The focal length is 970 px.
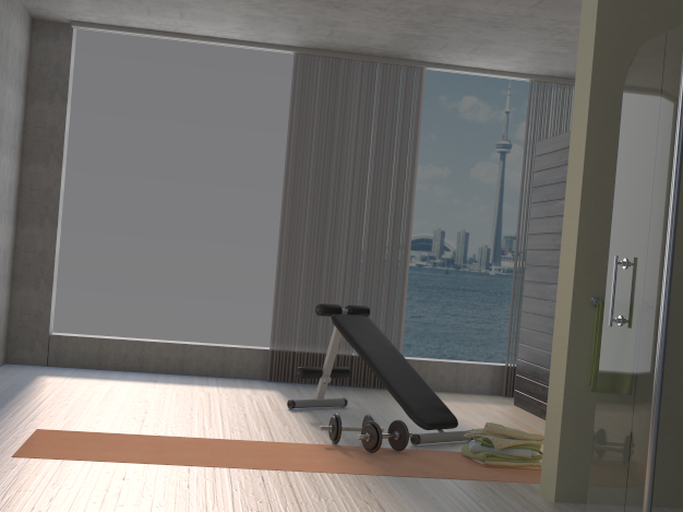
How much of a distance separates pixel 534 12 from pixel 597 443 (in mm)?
3238

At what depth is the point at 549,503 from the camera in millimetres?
4480

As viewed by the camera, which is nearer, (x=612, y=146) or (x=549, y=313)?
(x=612, y=146)

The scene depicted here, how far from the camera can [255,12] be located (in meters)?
6.96

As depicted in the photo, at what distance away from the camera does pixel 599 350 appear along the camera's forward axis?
448 cm

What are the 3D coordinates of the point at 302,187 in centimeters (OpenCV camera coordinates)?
(-32, -57, 804)

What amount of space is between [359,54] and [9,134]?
2.85 meters

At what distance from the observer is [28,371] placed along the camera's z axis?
7446 millimetres

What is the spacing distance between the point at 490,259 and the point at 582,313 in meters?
33.4

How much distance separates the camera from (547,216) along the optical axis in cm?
745

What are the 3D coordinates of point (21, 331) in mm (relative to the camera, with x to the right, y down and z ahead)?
(-2575, 607, 7790)

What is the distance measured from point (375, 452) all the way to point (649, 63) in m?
2.56

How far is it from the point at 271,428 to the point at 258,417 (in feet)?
1.22

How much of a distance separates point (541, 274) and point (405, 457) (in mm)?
2670

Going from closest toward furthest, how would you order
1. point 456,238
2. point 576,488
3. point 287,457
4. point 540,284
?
point 576,488, point 287,457, point 540,284, point 456,238

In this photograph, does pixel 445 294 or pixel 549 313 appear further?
pixel 445 294

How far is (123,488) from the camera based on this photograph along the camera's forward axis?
412 centimetres

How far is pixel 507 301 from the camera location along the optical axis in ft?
122

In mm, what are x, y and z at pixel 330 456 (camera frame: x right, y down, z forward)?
(-61, 1071, 5135)

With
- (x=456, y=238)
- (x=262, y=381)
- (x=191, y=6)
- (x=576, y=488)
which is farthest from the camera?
(x=456, y=238)

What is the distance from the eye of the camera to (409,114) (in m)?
8.17

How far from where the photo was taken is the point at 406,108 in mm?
8155

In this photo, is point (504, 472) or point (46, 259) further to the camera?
point (46, 259)
